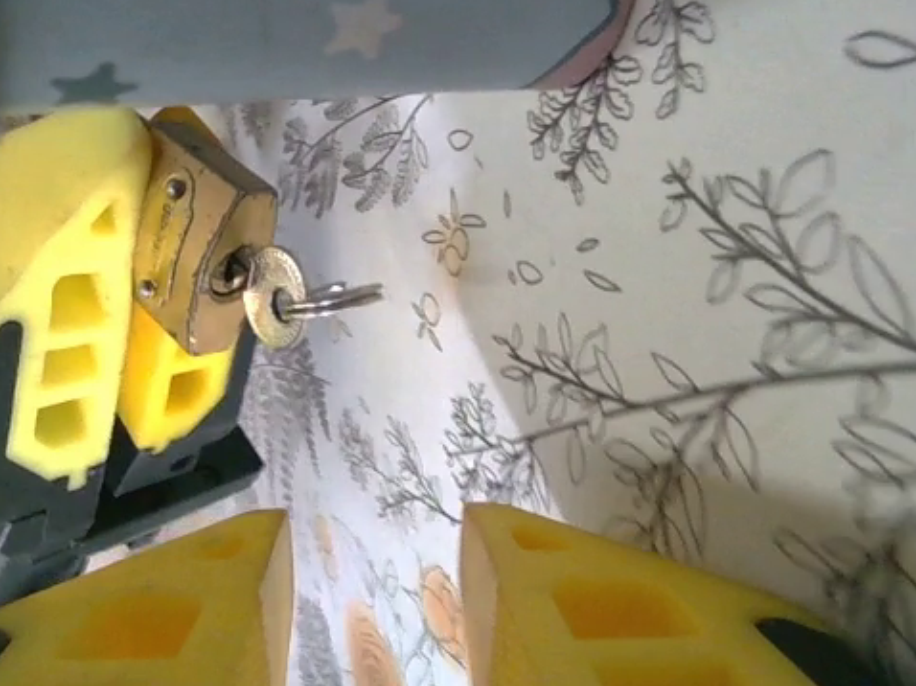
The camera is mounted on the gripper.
| TCP vertical move in camera frame for the brass padlock | up |
| EE-frame vertical error the small key (m; positive means up) | +0.019 |
| gripper lateral delta to the small key (m; use signs: + is right) | -0.016 |
| left/right shift for the brass padlock (m; use signs: + is right) | -0.027 |
